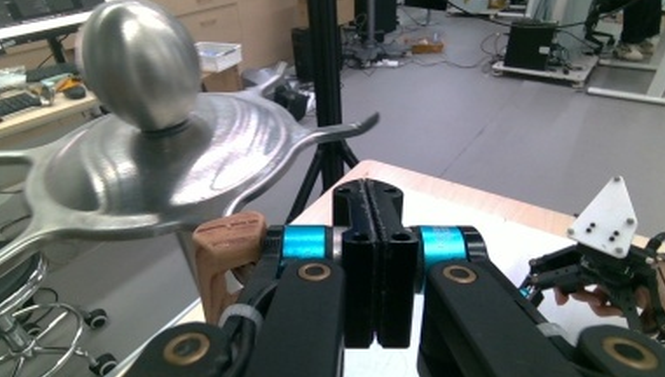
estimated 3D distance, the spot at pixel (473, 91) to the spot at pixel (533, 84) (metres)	0.51
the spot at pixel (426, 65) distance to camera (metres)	3.46
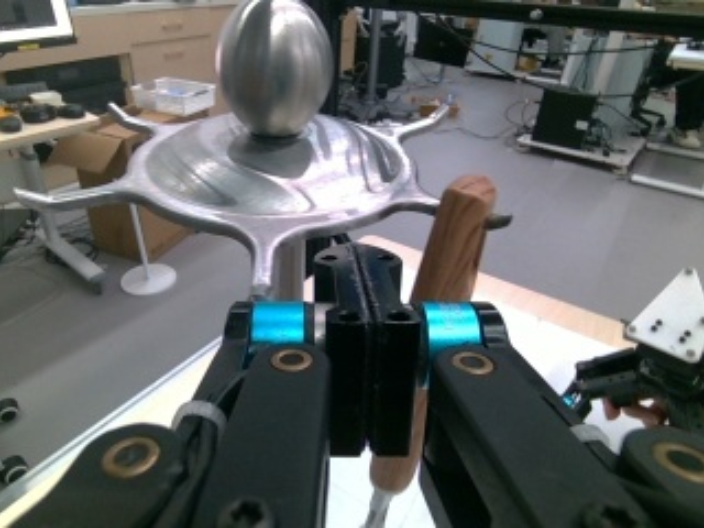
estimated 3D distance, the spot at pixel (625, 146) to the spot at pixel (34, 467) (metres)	3.67
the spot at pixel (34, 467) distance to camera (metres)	1.09
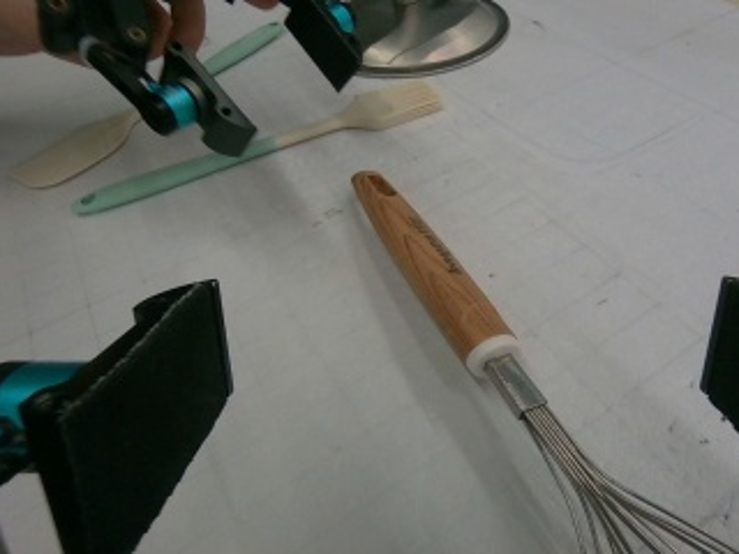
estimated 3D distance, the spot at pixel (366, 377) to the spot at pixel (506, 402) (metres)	0.05
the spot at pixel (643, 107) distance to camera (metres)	0.27
